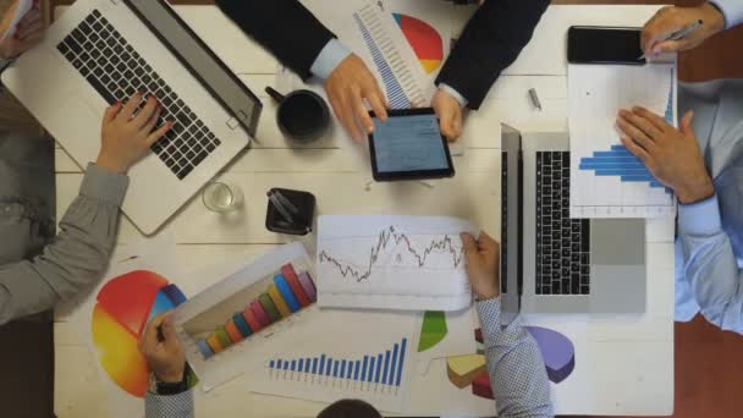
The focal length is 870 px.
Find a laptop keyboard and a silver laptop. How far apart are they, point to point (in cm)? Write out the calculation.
Laptop keyboard: at (131, 78), depth ~ 165.6 cm
Silver laptop: at (560, 238), depth ~ 165.3 cm
Gap in the image plane ~ 86.6 cm
Depth gap = 165.6 - 165.3 = 0.3 cm
Straight-line distance = sqrt(gap in the image plane**2 + depth gap**2) = sqrt(86.6**2 + 0.3**2) = 86.6 cm
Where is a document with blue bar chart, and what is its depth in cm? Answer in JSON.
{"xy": [604, 144], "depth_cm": 165.1}
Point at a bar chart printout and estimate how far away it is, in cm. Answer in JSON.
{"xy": [344, 359], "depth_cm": 167.6}
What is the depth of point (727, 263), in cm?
167.9
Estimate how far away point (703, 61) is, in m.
2.238
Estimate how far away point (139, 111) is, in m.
1.644
